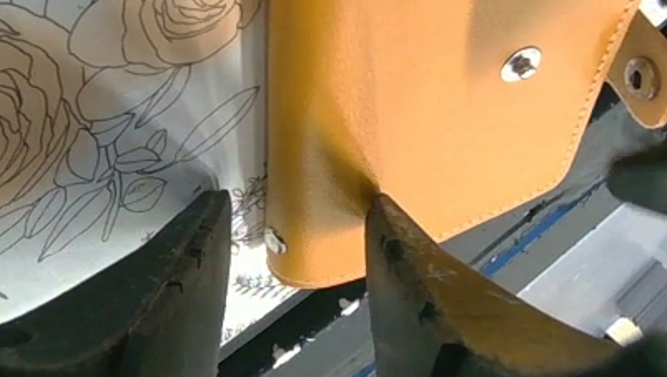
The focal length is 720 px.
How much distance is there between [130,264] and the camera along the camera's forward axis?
0.102 m

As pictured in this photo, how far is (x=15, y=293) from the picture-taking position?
5.09 inches

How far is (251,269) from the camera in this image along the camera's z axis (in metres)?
0.182

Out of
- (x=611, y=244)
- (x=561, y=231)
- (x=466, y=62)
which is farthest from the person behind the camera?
(x=611, y=244)

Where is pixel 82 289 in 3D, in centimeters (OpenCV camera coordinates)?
(-3.3, 1.3, 9.3)

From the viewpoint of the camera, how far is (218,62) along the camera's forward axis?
0.123 metres

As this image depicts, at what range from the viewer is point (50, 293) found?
0.444ft

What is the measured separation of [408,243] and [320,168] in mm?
30

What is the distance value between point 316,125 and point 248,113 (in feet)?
0.059

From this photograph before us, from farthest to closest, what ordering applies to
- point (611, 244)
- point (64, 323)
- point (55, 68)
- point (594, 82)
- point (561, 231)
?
point (611, 244)
point (561, 231)
point (594, 82)
point (55, 68)
point (64, 323)

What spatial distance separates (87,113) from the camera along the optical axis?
0.111m

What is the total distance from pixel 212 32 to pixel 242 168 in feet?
0.127

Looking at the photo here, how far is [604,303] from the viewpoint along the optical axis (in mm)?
618

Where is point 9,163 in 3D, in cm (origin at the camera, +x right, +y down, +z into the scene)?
(-5.0, -0.4, 10.8)

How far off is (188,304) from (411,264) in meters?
0.032

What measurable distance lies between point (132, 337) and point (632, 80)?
0.132 m

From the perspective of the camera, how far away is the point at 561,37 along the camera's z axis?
0.454 feet

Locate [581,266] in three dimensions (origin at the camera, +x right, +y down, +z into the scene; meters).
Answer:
(0.151, 0.047, 0.451)

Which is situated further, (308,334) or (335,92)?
(308,334)

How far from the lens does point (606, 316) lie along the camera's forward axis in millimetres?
678

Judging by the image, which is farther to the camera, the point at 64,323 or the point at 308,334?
the point at 308,334

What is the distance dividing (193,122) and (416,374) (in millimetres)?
67

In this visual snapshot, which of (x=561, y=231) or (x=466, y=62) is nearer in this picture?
(x=466, y=62)
